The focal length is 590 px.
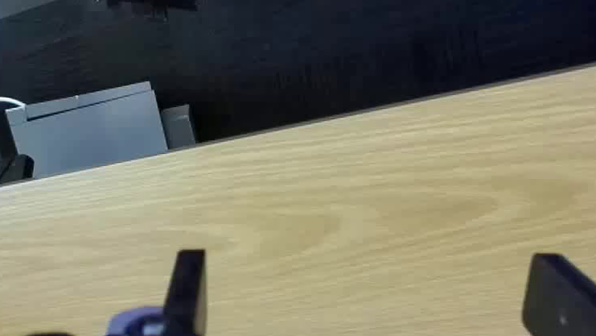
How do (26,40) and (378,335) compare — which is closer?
(378,335)

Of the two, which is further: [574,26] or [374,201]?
[574,26]

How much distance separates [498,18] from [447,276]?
2.812ft

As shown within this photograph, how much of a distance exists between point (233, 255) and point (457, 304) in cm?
20.3

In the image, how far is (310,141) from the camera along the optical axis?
19.83 inches

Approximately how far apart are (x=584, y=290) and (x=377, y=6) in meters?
1.18

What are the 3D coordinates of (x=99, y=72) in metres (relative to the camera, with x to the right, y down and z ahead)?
(-0.480, -0.229, 1.413)

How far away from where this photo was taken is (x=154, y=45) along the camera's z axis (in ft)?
4.49

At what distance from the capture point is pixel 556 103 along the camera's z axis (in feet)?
1.51

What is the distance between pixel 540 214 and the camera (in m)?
0.48

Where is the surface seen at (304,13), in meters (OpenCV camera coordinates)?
(0.012, -0.329, 1.287)

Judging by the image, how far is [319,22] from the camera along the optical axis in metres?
1.29

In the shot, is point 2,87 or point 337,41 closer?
point 337,41

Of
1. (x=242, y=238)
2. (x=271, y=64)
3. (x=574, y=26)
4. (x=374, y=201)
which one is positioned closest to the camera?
(x=374, y=201)

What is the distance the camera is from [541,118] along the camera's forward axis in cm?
46.4

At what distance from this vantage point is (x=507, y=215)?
48.6 cm

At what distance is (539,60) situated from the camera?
1230 millimetres

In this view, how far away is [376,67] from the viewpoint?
128.8 cm

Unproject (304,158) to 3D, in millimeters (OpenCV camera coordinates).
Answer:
(5, -8, 508)

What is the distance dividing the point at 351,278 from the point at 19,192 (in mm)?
340

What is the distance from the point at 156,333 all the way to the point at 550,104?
41.9 cm

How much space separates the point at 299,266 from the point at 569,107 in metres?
0.25

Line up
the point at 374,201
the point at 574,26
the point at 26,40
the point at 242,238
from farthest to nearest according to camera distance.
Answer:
the point at 26,40 > the point at 574,26 > the point at 242,238 > the point at 374,201
